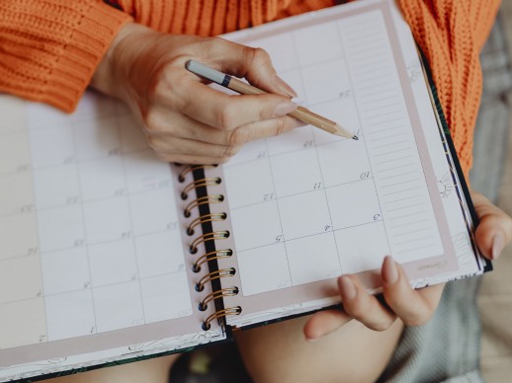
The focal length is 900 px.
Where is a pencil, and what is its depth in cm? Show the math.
Pixel: (254, 90)
Endpoints: (187, 62), (357, 139)
Apparent size = sqrt((357 - 187)^2 + (139 - 62)^2) = 187 px
Real size ≈ 13.1 cm
Depth = focal length * real size / apparent size = 900 * 13.1 / 187 = 63.0 cm
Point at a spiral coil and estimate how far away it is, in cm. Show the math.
Pixel: (208, 238)
Endpoints: (196, 165), (219, 319)
Apparent size = sqrt((219 - 196)^2 + (319 - 165)^2) = 156 px
Real size ≈ 11.4 cm
Depth = focal length * real size / apparent size = 900 * 11.4 / 156 = 65.8 cm
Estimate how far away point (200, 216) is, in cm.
66.6
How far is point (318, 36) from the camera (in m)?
0.678
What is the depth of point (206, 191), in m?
0.670
